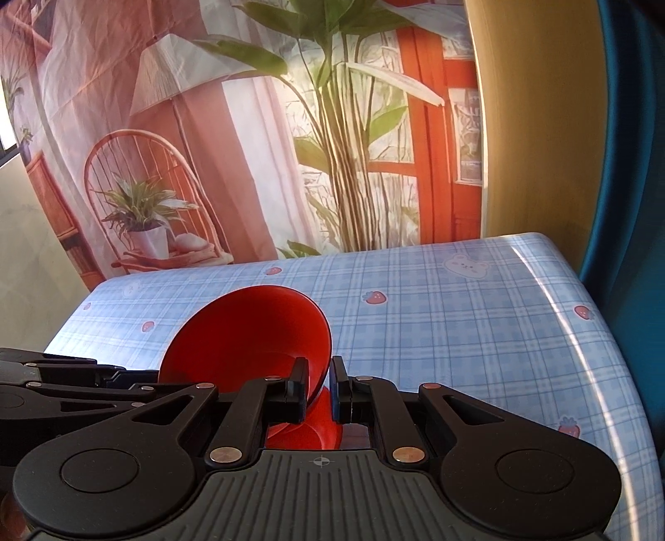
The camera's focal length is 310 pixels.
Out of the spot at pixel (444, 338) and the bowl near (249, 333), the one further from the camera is the spot at pixel (444, 338).
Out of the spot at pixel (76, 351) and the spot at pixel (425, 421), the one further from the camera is the spot at pixel (76, 351).
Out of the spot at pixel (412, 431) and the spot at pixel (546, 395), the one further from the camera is the spot at pixel (546, 395).
